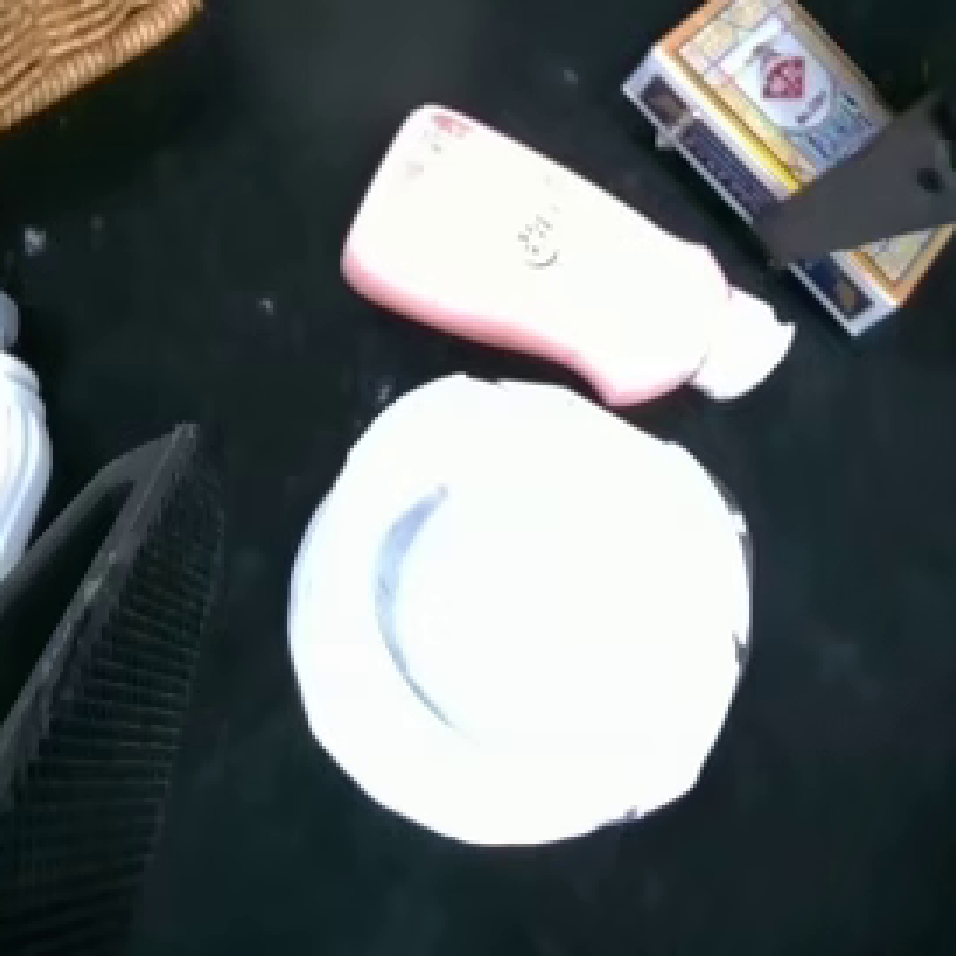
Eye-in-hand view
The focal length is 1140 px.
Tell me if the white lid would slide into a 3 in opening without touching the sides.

No

